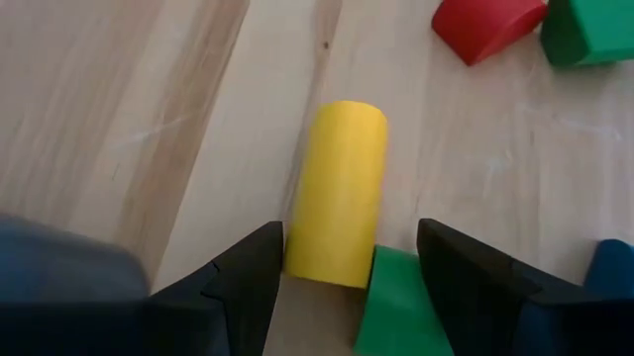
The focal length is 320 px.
L/R of the green block w.r.t. gripper: right
gripper line to the yellow cylinder, vertical (wrist cam) (inches; use signs: + is up): +0.7
sideways alignment to the yellow cylinder (inches; count right as positive): -0.2
